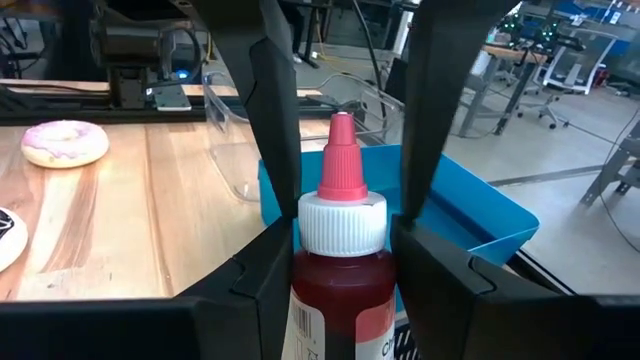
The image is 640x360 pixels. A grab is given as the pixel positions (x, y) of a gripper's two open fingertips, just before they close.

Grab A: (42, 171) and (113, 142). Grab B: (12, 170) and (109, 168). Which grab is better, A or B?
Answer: A

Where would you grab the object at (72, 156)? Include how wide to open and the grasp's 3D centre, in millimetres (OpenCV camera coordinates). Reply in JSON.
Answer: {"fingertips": [[17, 157], [108, 158]], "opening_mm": 89, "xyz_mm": [-299, -23, 379]}

